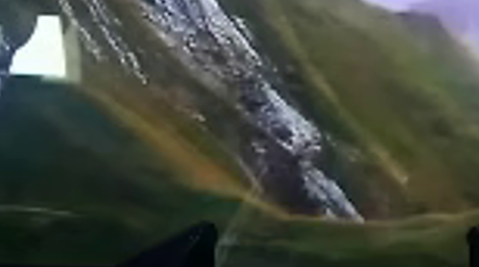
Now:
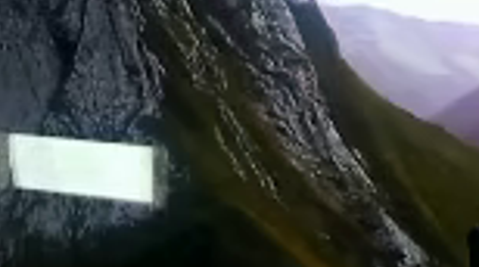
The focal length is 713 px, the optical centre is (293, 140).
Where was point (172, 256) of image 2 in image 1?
on the gripper
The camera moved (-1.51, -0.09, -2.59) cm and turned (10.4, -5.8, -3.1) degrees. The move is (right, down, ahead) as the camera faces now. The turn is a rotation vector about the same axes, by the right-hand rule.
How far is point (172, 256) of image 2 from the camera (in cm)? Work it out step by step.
Match in image 1: it moves with the camera, so can't triangulate
Depth by eye ≈ 14.1 cm
